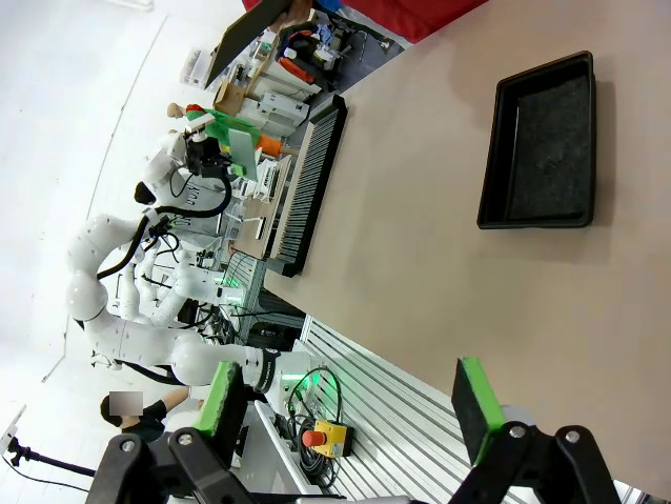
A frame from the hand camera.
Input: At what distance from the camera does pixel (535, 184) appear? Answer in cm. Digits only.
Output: 34.6
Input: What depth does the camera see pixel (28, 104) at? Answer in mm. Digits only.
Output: 3832
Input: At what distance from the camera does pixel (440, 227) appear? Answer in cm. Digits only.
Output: 49.7
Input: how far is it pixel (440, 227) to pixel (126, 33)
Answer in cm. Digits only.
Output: 602.2
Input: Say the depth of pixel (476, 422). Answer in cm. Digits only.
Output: 10.5
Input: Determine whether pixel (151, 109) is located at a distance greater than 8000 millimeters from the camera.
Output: Nope
